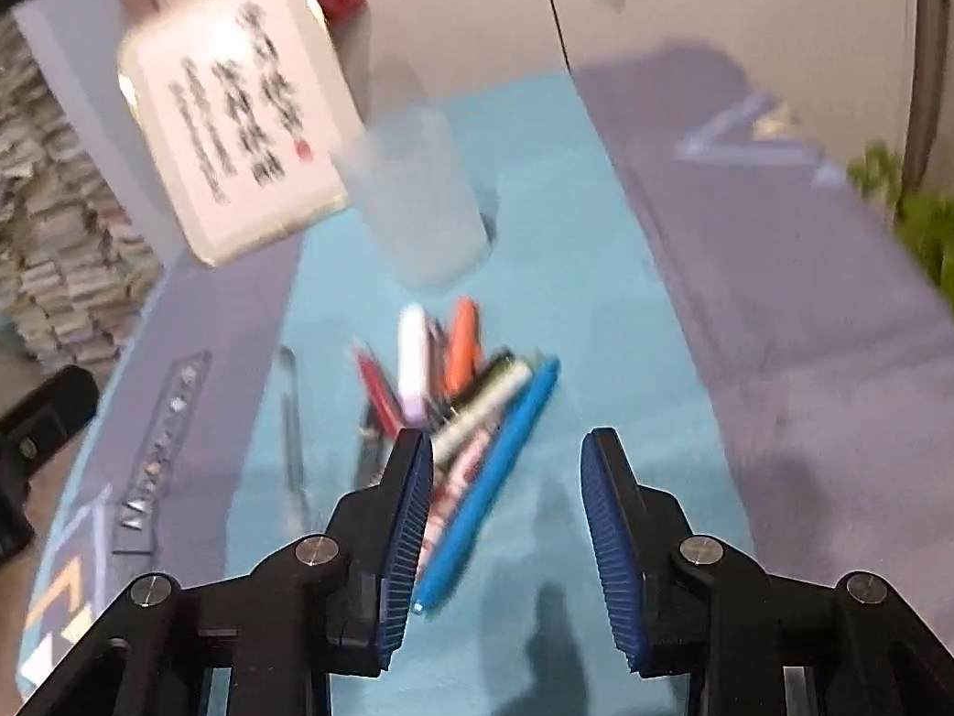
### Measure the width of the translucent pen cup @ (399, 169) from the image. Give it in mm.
66

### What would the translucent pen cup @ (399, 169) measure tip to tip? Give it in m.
0.116

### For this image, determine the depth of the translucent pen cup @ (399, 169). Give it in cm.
30.1

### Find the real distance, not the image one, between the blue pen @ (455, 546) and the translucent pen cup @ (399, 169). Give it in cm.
19.6

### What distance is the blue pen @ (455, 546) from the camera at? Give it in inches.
8.6

